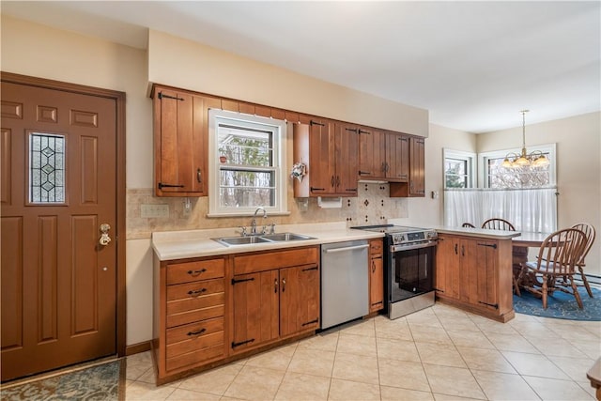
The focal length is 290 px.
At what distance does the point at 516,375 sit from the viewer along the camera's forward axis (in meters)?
2.12

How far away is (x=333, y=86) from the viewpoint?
3471mm

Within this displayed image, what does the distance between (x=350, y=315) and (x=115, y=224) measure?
91.9 inches

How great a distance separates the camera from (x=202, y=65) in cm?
258

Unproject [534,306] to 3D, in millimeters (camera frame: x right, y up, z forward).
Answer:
(2804, -1270, 3459)

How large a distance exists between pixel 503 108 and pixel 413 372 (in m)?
4.15

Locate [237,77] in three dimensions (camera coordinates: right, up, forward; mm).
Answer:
(-608, 1180, 2773)

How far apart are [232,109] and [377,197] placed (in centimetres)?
246

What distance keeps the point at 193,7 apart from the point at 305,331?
109 inches

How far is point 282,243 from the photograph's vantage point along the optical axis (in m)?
2.49

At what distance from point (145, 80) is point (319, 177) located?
1907 millimetres

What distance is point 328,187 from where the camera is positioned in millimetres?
3293

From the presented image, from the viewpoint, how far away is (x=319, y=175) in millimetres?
3227

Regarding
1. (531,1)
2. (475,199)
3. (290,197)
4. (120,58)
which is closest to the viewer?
(531,1)

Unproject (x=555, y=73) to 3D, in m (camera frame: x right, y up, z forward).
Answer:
(2.79, 1.39, 3.17)

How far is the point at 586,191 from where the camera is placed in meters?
4.59

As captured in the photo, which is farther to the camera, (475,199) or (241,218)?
(475,199)

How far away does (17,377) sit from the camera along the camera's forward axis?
2.13 metres

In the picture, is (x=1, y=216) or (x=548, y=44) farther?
(x=548, y=44)

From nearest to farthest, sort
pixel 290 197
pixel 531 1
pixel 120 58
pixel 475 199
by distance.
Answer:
pixel 531 1
pixel 120 58
pixel 290 197
pixel 475 199

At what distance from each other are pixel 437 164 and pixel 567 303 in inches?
106

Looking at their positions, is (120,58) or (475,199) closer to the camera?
(120,58)

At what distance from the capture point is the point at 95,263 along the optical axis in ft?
7.82
